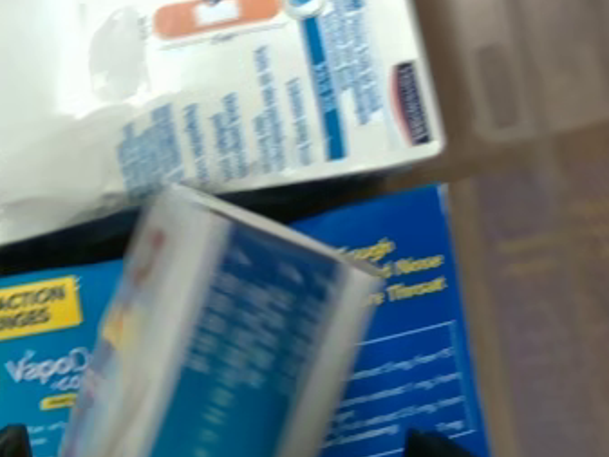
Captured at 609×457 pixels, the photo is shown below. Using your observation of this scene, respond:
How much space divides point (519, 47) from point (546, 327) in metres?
0.076

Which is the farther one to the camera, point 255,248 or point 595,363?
point 595,363

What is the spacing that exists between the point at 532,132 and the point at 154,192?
10.7 cm

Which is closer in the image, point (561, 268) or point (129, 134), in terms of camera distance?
point (129, 134)

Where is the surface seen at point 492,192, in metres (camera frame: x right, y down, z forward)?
(0.050, -0.010, 0.164)

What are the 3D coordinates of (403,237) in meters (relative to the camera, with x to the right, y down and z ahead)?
(0.020, 0.002, 0.123)

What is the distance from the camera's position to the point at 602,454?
16.7 centimetres

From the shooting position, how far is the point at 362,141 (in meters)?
0.115

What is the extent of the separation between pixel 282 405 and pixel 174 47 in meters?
0.069

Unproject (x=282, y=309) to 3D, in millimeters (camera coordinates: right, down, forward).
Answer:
(-4, 13, 91)

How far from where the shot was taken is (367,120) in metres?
0.115

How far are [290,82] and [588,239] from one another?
100mm

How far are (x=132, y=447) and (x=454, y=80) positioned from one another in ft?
0.412

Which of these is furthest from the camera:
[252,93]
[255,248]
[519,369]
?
[519,369]

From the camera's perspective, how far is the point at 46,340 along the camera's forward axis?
114 millimetres

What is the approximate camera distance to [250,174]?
11.2cm

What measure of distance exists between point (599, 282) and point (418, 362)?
0.236 ft

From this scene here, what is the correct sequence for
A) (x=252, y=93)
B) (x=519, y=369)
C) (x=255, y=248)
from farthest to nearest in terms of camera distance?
(x=519, y=369) → (x=252, y=93) → (x=255, y=248)

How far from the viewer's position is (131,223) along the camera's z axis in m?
0.116

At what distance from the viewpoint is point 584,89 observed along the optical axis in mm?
168

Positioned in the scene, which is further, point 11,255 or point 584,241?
point 584,241

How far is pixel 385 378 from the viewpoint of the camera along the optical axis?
0.399ft

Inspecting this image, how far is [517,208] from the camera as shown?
0.541 ft
